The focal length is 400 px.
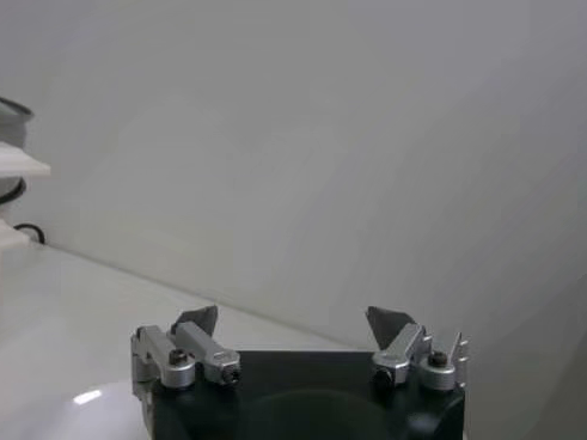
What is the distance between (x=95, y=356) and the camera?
0.39 meters

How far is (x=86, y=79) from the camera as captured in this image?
0.57m

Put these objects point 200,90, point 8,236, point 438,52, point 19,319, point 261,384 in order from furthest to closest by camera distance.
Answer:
point 200,90, point 438,52, point 19,319, point 8,236, point 261,384

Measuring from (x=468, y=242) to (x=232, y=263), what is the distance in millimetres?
330

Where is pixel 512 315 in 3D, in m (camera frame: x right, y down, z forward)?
(0.302, 0.131, 0.558)

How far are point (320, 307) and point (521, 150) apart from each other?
1.108ft

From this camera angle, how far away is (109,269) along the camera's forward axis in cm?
58.3

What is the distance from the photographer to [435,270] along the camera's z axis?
55.6cm

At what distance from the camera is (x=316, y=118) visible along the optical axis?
0.53 m

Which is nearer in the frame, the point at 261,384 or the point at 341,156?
the point at 261,384

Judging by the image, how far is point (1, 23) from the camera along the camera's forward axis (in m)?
0.57

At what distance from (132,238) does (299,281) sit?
26.0 cm

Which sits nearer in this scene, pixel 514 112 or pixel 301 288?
pixel 514 112

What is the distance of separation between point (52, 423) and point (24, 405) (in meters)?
0.06

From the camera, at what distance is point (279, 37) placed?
0.52m

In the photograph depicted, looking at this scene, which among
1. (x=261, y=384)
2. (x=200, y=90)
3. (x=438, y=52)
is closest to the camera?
(x=261, y=384)

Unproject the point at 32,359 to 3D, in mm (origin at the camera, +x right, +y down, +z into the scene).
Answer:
(-244, 130, 356)

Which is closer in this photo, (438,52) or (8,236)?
(8,236)

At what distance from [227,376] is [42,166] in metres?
0.24

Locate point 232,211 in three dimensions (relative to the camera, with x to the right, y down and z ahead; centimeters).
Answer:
(-8.8, -1.3, 56.9)

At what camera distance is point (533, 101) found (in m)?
0.50

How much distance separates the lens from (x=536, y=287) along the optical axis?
547 mm

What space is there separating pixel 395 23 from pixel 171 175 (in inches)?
14.13
